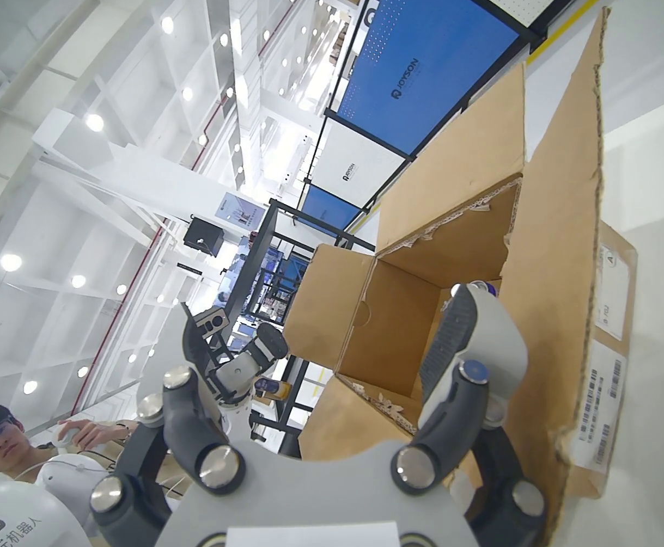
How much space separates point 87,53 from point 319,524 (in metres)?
4.96

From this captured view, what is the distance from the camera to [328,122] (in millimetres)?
2888

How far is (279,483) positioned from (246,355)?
0.36 m

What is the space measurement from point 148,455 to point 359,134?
3.28 meters

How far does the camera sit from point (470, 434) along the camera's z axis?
6.3 centimetres

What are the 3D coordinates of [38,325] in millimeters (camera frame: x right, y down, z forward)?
(-4572, 808, 3766)

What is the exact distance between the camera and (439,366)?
0.282 ft

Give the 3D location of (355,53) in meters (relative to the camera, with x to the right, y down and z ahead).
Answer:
(0.195, -1.840, 2.135)

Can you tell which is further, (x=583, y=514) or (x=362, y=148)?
(x=362, y=148)

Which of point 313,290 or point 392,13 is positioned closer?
point 313,290

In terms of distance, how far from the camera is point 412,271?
1.650ft

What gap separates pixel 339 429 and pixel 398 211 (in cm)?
33.1

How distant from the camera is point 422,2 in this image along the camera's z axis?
165.5 cm

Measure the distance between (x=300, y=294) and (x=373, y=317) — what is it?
0.15 metres

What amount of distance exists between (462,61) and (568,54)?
793 millimetres

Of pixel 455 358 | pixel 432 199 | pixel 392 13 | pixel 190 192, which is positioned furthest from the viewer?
pixel 190 192

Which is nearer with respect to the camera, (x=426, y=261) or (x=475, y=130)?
(x=475, y=130)

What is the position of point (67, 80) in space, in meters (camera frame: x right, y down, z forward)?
(-3.218, -2.356, 2.857)

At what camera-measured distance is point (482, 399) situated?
0.218 feet

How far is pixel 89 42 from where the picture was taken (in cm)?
287.8

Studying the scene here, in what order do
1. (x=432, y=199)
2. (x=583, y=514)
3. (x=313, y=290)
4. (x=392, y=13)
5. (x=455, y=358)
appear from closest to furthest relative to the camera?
1. (x=455, y=358)
2. (x=583, y=514)
3. (x=432, y=199)
4. (x=313, y=290)
5. (x=392, y=13)

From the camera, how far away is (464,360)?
7.3 centimetres

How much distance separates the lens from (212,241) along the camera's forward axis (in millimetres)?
3736
